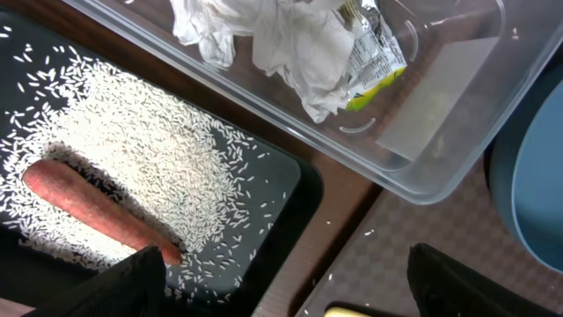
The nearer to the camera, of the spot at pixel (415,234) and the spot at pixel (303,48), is the spot at pixel (303,48).
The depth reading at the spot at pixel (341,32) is 189 millimetres.
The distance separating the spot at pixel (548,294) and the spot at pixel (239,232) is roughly 346 millimetres.
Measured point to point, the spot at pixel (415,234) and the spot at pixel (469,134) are 147 millimetres apart.
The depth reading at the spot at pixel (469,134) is 156 millimetres.
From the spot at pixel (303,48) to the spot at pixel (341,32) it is 28 millimetres.
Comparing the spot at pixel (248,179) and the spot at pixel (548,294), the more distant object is the spot at pixel (548,294).
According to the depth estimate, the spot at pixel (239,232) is 250 millimetres from the camera.
